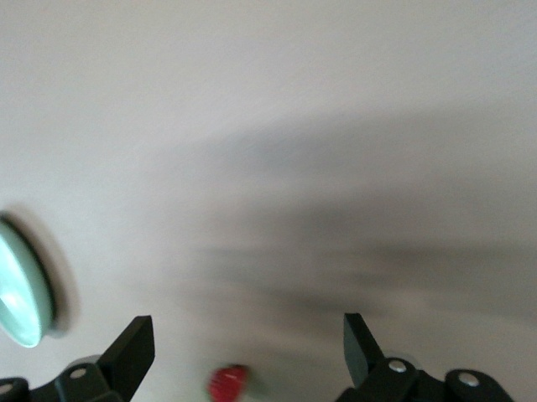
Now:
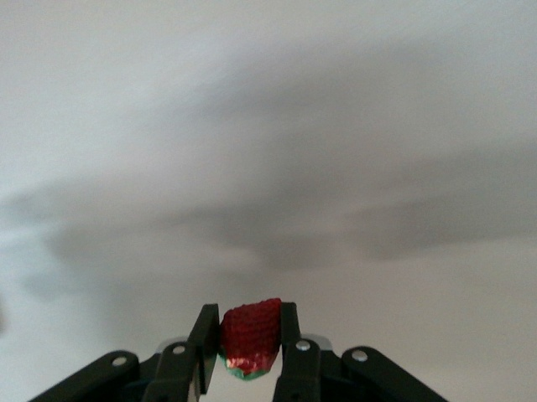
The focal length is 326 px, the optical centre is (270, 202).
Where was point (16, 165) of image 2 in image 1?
[151, 141]
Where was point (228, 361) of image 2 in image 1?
moved
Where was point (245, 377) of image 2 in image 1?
moved
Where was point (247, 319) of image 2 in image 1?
moved
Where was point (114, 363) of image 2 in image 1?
on the gripper
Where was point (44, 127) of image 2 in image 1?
[211, 95]
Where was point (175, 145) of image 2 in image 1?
[427, 137]
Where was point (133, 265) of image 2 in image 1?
[271, 295]
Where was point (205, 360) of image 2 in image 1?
on the gripper
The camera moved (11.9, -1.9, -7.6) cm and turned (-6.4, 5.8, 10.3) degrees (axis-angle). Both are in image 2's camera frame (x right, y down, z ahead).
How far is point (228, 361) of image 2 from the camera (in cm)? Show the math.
Match in image 1: it moved, so can't triangulate
Estimated depth ≈ 14.2 cm
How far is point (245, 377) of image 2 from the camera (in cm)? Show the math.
Match in image 1: it moved, so can't triangulate
Estimated depth ≈ 14.2 cm
